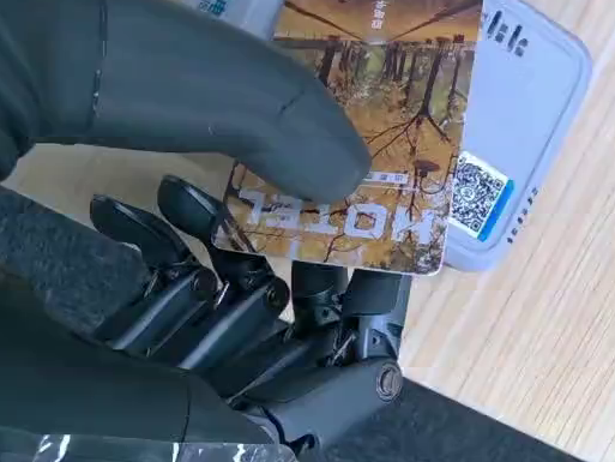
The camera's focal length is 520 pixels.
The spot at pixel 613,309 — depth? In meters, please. 0.208 meters
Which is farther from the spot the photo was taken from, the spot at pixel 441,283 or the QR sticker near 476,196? the spot at pixel 441,283
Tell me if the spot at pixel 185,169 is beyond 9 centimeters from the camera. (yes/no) yes
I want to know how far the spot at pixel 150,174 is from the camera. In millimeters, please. 192 millimeters
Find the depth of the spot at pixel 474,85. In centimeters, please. 16.3 centimeters
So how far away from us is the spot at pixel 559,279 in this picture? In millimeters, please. 204 millimeters
